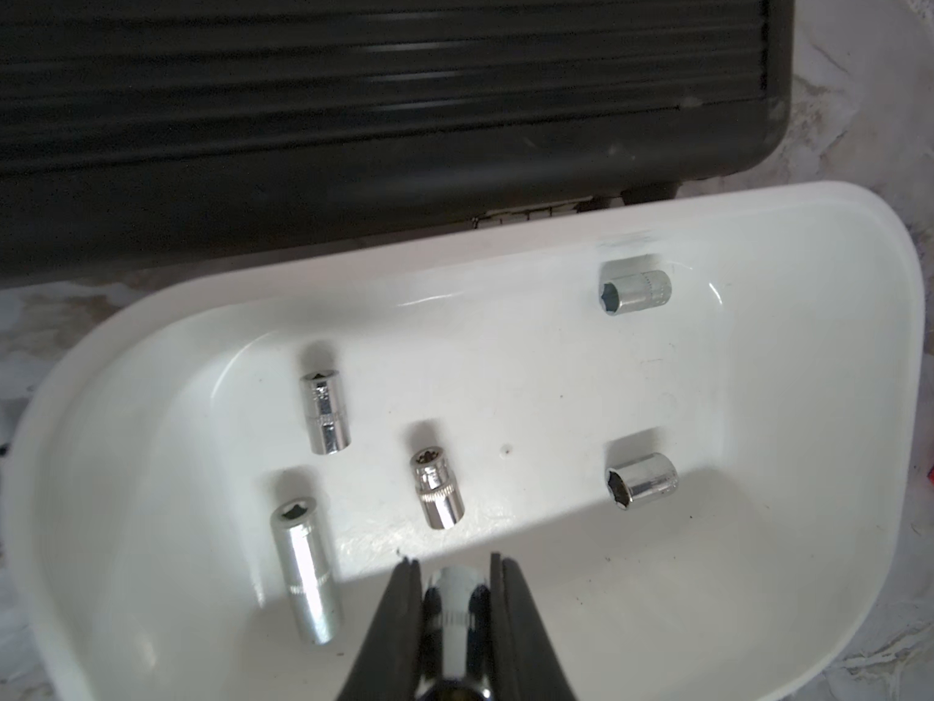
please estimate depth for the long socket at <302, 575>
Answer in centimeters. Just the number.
14.5
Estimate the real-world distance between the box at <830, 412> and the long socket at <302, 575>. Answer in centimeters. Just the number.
19.9
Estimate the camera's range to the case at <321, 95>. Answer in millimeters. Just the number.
80
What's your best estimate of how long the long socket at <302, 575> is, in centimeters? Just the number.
5.0
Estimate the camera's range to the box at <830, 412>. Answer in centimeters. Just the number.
15.2
